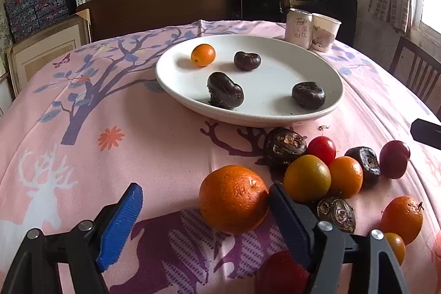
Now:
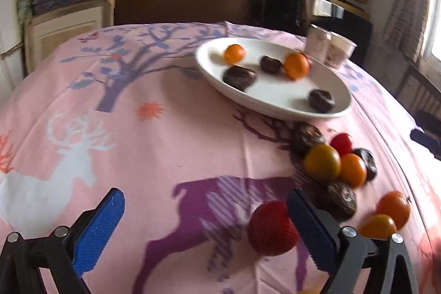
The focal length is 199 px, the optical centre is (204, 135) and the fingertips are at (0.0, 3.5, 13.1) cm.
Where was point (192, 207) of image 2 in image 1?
[152, 249]
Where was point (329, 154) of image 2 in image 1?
[313, 167]
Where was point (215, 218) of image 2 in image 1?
[178, 260]
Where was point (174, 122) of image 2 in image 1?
[135, 149]
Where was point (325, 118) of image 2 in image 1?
[313, 117]
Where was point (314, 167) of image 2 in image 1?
[297, 186]
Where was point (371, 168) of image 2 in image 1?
[372, 171]
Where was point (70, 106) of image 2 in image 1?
[39, 141]
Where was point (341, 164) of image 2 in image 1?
[329, 176]
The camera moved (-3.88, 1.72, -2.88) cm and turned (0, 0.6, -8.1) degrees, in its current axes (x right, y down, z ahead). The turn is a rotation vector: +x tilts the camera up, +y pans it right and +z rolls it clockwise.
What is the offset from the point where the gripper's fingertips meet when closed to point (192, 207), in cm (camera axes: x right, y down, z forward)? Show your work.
Match in image 1: (152, 249)
Lens distortion: too large to triangulate
Depth ≈ 14.7 cm
Right of the camera ≈ -1.0 cm
Down from the camera ≈ 5.6 cm
From the fingertips = (right, down, depth) - fingertips = (-1.0, 5.6, 14.7) - (0.0, 3.5, 13.1) = (-1.0, 2.1, 1.6) cm
If I closed now, would that point be between the fingertips? no
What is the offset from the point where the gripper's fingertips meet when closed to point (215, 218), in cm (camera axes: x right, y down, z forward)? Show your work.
Match in image 1: (178, 260)
Lens distortion: too large to triangulate
Depth ≈ 14.2 cm
Right of the camera ≈ 0.8 cm
Down from the camera ≈ 6.4 cm
From the fingertips = (right, down, depth) - fingertips = (0.8, 6.4, 14.2) - (0.0, 3.5, 13.1) = (0.8, 2.9, 1.1) cm
If I closed now, would that point be between the fingertips? no
